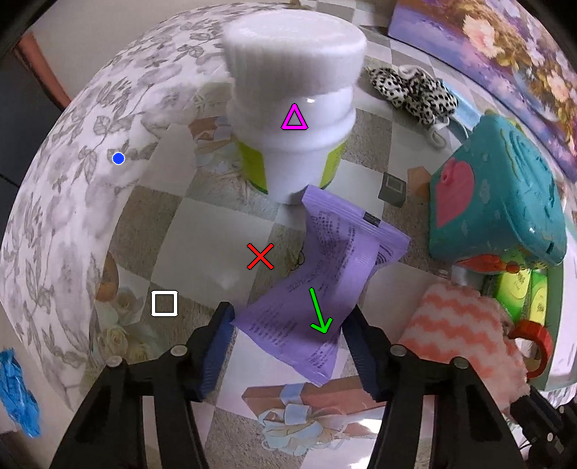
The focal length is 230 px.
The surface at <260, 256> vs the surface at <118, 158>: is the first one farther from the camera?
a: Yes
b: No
b
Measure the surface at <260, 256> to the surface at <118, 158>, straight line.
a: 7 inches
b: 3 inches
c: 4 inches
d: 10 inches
a
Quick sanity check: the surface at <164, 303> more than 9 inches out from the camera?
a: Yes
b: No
b
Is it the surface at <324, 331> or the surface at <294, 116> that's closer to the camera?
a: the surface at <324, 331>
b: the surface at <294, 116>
b
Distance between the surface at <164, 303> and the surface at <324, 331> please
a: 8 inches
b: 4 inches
b
